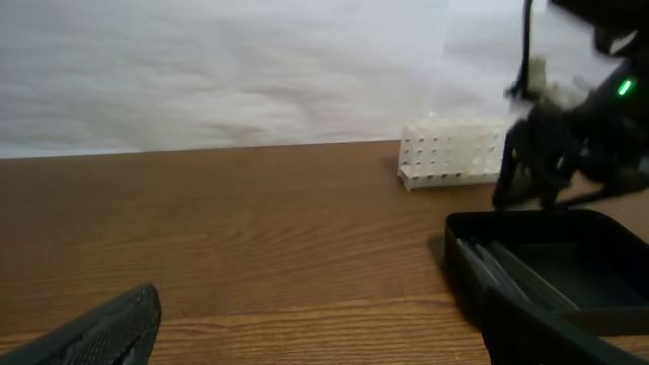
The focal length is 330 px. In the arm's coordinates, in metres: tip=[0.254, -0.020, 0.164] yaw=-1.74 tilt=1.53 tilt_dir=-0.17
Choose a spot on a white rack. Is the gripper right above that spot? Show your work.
White rack: at (451, 146)
Spot straight below the gripper: below the picture
Error right in the picture ≈ 0.167 m
Error up in the picture ≈ 0.373 m
Picture right, in the arm's axes = (cos(yaw), sin(yaw)) = (cos(-1.74), sin(-1.74)) = (-0.168, -0.986)
Picture up, in the arm's axes = (-sin(yaw), cos(yaw)) = (0.986, -0.168)
Move = error right * picture right + error up * picture up = 0.167 * (-0.168, -0.986) + 0.373 * (0.986, -0.168) = (0.340, -0.227) m
New position = tip + move = (0.254, -0.020) + (0.340, -0.227) = (0.594, -0.247) m
Distance to move = sqrt(0.340^2 + (-0.227)^2) = 0.409 m
Lined up (within 0.02 m)? 0.409 >= 0.02, so no
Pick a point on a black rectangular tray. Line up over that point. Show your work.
Black rectangular tray: at (578, 247)
Spot straight below the gripper: below the picture
Error right in the picture ≈ 0.281 m
Error up in the picture ≈ 0.239 m
Picture right, in the arm's axes = (cos(yaw), sin(yaw)) = (cos(-1.74), sin(-1.74)) = (-0.168, -0.986)
Picture up, in the arm's axes = (-sin(yaw), cos(yaw)) = (0.986, -0.168)
Move = error right * picture right + error up * picture up = 0.281 * (-0.168, -0.986) + 0.239 * (0.986, -0.168) = (0.188, -0.317) m
New position = tip + move = (0.254, -0.020) + (0.188, -0.317) = (0.442, -0.337) m
Distance to move = sqrt(0.188^2 + (-0.317)^2) = 0.369 m
Already lined up (within 0.02 m)? 0.369 >= 0.02, so no
